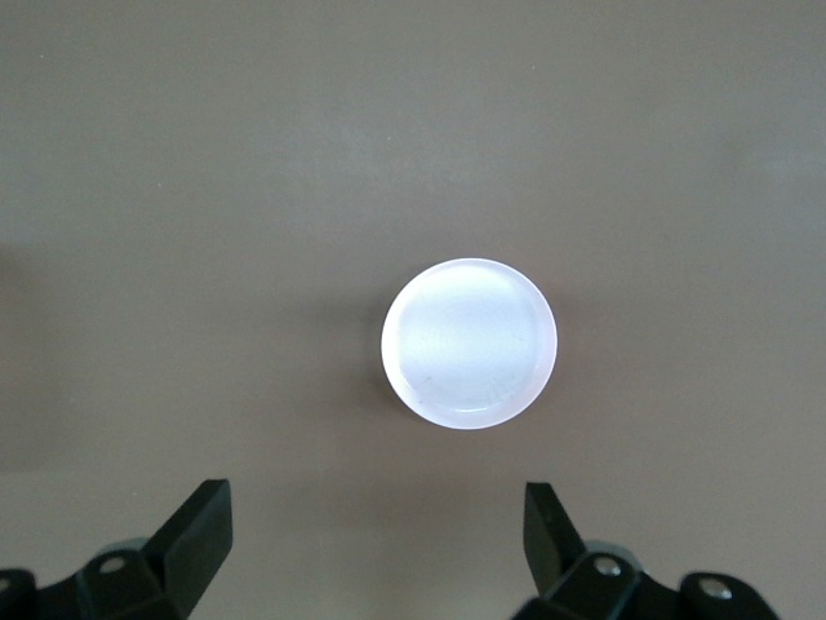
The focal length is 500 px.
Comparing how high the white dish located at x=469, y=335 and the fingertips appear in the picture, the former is higher.
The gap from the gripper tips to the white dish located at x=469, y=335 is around 38.5 cm.
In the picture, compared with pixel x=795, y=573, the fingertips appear higher.
